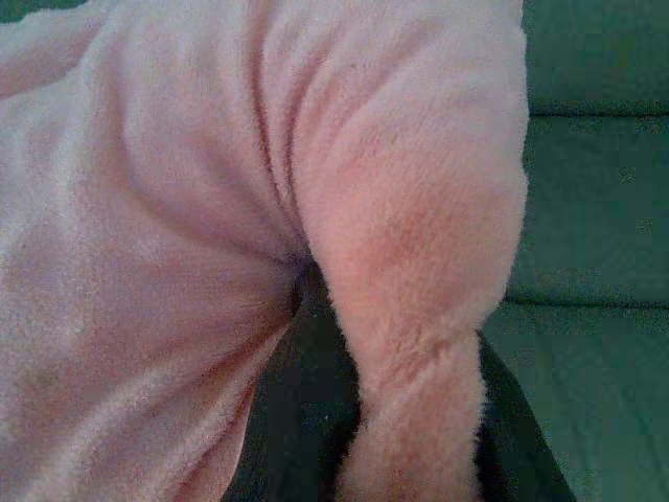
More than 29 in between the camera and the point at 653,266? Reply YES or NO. NO
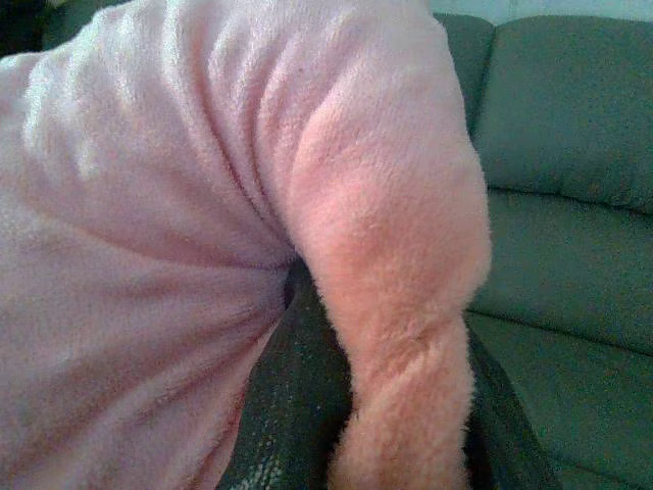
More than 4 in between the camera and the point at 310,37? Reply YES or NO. NO
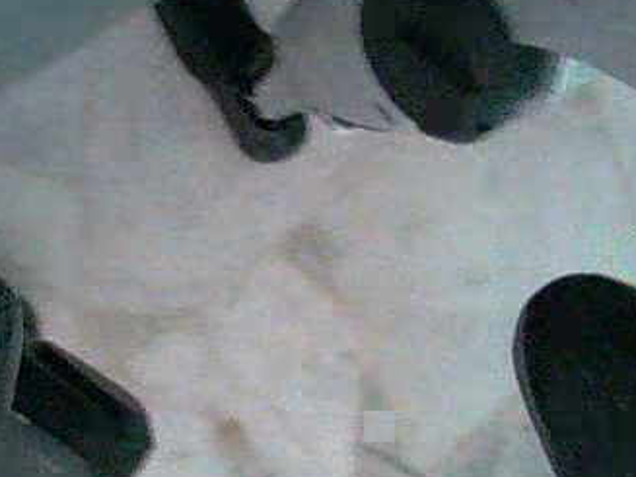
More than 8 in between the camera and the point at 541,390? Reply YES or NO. NO
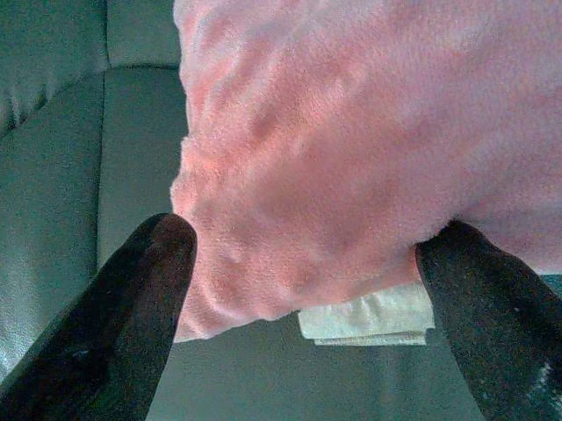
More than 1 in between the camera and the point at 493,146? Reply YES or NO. YES
